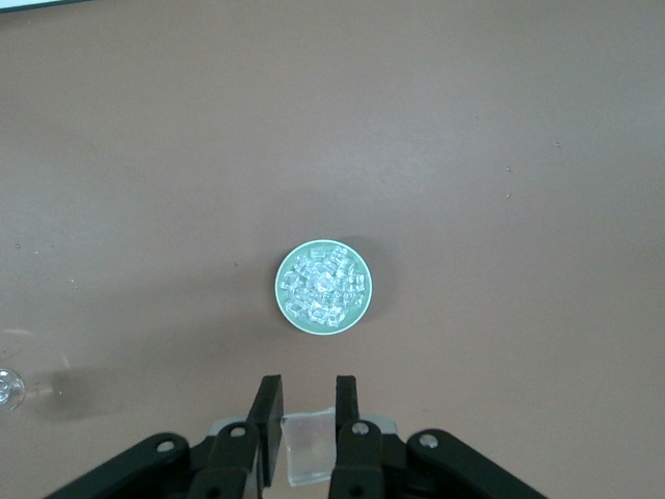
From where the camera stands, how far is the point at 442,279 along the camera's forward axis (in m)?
0.61

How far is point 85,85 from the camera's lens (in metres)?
0.57

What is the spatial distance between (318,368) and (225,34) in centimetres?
51.0

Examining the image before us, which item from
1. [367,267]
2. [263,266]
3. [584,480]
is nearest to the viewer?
[367,267]

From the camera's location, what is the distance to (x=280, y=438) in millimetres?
152

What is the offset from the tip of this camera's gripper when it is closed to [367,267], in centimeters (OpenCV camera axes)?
(5.6, -3.7, 39.6)

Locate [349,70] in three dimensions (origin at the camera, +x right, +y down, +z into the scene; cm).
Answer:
(2.1, -26.0, 57.6)

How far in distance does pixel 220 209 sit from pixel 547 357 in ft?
1.81

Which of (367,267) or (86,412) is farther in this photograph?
(86,412)

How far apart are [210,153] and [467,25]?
41.3cm

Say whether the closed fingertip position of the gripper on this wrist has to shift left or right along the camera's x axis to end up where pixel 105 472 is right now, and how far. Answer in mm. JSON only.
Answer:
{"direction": "left", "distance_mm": 46}

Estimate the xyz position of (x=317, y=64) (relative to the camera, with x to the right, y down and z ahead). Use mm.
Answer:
(-25, -267, 575)

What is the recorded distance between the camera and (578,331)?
0.62 meters

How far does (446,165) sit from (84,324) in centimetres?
59.8

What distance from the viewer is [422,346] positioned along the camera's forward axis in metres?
0.62

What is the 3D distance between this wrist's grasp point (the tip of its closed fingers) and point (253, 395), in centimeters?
50.6

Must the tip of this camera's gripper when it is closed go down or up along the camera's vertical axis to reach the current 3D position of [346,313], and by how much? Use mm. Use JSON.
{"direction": "down", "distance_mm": 29}

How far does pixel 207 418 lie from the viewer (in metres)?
0.63

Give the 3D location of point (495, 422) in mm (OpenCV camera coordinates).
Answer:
(256, 273, 637)

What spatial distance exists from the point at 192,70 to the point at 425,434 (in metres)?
0.60

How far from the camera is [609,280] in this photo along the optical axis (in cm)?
61.3

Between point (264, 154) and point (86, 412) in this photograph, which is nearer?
point (264, 154)

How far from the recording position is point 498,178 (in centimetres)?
59.5

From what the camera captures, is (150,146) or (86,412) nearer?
(150,146)

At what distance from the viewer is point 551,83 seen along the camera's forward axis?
581 mm

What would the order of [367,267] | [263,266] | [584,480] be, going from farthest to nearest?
[584,480] → [263,266] → [367,267]

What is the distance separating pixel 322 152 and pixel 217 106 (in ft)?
0.54
